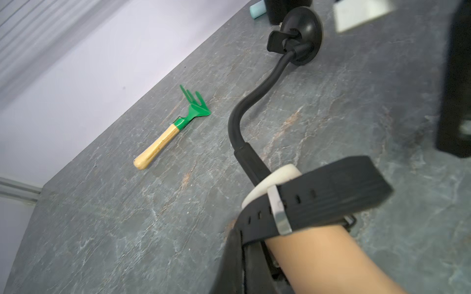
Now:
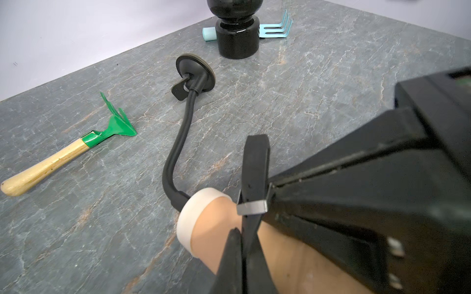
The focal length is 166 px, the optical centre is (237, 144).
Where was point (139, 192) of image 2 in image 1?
[223, 156]
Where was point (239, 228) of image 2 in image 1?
moved
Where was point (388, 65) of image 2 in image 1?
out of view
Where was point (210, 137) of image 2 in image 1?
[277, 98]
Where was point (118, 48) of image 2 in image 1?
[183, 55]
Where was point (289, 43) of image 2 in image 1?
out of view
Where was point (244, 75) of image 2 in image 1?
hidden
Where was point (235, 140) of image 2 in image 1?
[304, 94]
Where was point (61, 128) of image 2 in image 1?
[158, 122]
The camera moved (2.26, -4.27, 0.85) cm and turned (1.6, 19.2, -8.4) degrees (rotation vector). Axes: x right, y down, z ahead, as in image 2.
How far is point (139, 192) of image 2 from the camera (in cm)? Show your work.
In image 1: (223, 156)
Lens distortion: small
Corrected for the turn = (223, 156) rotated by (-1.6, -19.2, 8.4) degrees = (161, 155)
Shift in y = 155 - 192 = -37 px
Pixels from centre = 155 - 144 = 11 px
Depth = (focal length * move down - pixels from centre * move ahead) / shift = (166 * (-4.27) - 11 * 0.85) / (-37) = (-708.82 - 9.35) / (-37) = -718.17 / (-37) = 19.4 cm
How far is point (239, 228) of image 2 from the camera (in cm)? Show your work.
In image 1: it moved, so can't triangulate
Estimated depth ~ 9.6 cm
